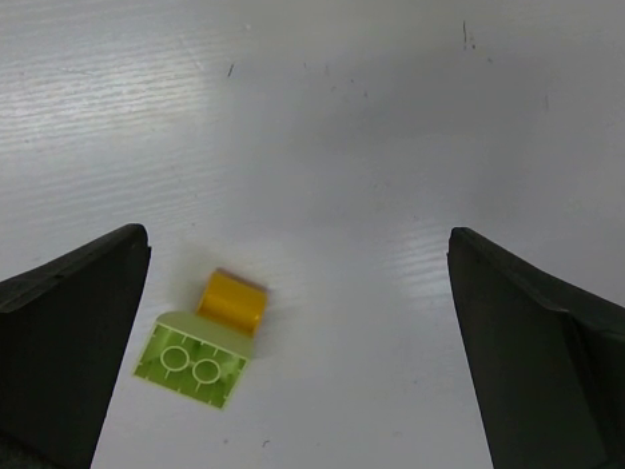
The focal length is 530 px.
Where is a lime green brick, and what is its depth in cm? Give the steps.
Pixel: (192, 356)
Edges: (150, 339), (241, 375)
Apparent span = √((241 - 150)² + (375 - 339)²) = 98 px
True span ≈ 4.6 cm
Depth = focal length × true span / apparent span = 530 × 4.6 / 98 = 24.9 cm
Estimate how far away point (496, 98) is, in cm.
26.4
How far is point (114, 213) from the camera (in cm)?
26.6
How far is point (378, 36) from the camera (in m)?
0.254
